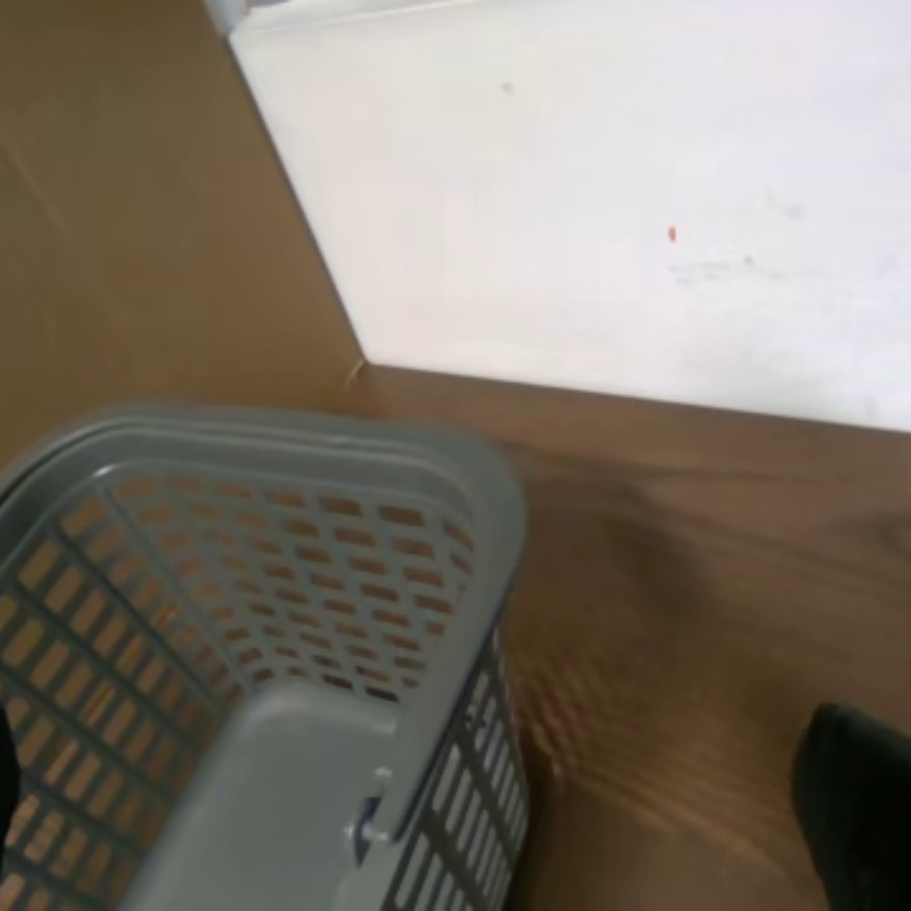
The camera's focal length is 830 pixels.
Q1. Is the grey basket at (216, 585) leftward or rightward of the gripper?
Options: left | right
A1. left

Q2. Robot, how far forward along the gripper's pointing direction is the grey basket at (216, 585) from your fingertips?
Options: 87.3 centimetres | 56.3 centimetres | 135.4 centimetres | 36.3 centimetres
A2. 36.3 centimetres

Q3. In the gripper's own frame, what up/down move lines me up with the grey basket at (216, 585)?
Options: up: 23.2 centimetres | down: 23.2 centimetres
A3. down: 23.2 centimetres

